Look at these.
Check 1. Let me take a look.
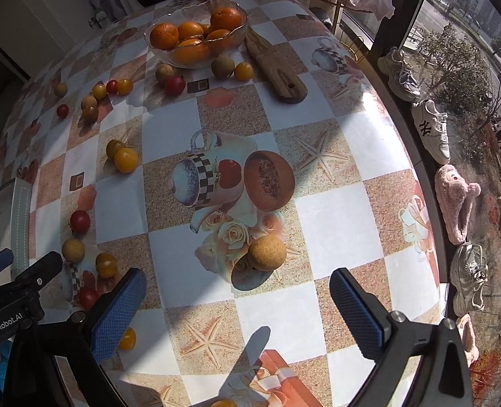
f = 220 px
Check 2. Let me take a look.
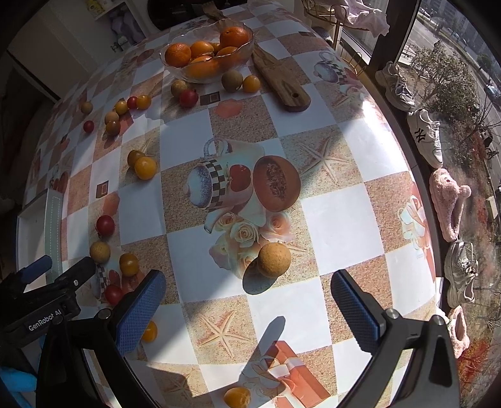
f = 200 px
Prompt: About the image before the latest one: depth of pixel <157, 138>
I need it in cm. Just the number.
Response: 19.5

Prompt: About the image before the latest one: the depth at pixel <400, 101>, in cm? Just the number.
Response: 62.2

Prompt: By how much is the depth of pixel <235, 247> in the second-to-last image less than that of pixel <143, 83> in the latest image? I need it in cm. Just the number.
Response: 7.8

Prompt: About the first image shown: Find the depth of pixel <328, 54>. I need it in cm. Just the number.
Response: 20.4

